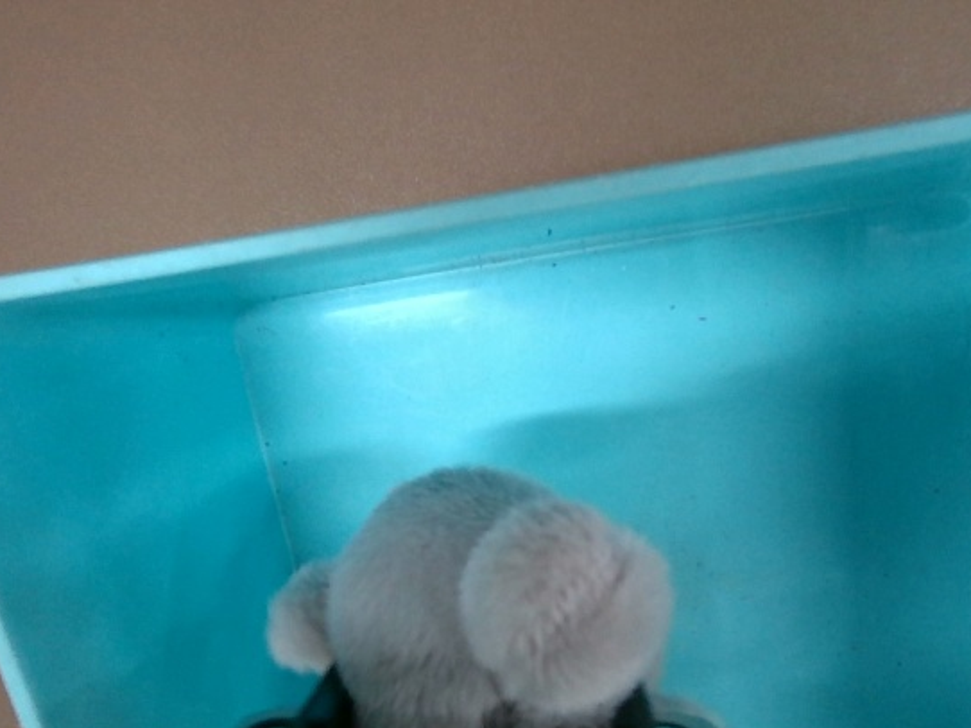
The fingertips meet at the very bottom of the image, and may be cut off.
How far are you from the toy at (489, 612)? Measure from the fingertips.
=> 2.1 inches
